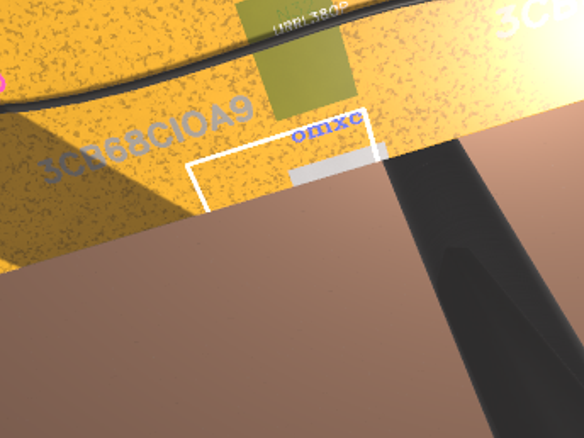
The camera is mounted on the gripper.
depth of the surface at (201, 101)	14 inches
range to the surface at (462, 61)	15 inches
the surface at (228, 401) vs the surface at (109, 275) depth delta	10 inches
measured depth of the surface at (85, 51)	13 inches
